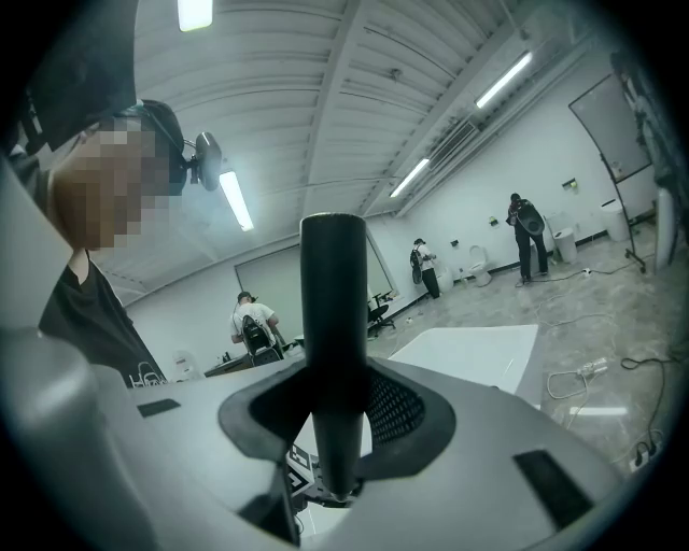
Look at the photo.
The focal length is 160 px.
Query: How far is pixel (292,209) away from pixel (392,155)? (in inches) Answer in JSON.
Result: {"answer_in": 76.2}
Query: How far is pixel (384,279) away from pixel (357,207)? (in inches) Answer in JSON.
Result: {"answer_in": 72.3}
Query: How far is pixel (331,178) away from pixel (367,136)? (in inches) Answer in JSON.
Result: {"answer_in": 33.0}
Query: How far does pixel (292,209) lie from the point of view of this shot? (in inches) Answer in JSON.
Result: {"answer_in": 103.9}
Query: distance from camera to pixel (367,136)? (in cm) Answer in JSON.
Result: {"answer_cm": 173.3}
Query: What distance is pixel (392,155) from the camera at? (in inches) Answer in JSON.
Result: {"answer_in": 89.6}
